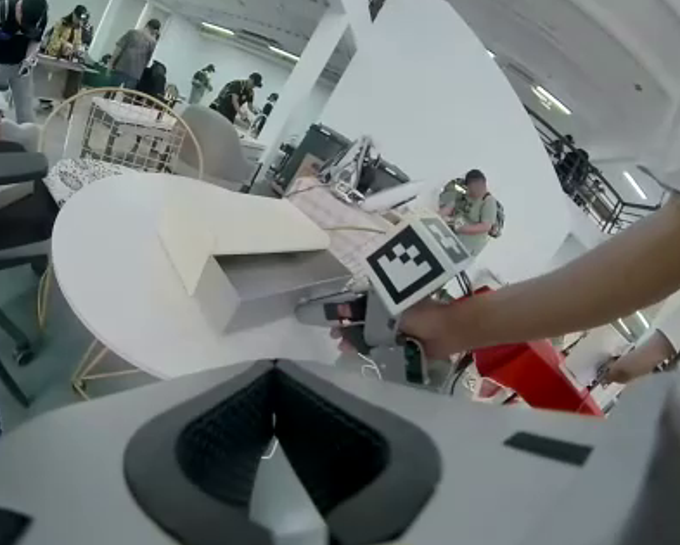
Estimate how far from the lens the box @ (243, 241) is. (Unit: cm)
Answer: About 29.6 cm.
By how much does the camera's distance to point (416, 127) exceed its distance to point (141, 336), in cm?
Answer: About 308.6 cm.
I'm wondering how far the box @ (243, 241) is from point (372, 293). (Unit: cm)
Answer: About 16.3 cm.
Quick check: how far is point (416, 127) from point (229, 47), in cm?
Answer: About 450.2 cm.
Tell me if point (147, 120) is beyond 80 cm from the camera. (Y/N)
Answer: Y.
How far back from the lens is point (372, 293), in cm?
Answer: About 25.3 cm.
